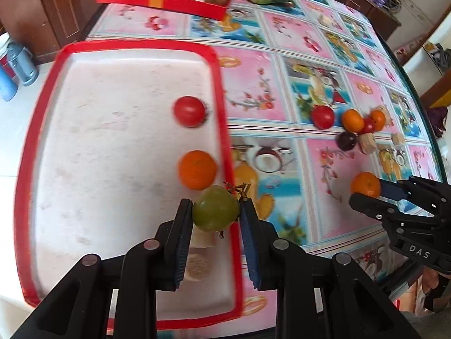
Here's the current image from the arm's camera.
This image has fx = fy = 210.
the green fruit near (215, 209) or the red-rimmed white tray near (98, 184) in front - The green fruit
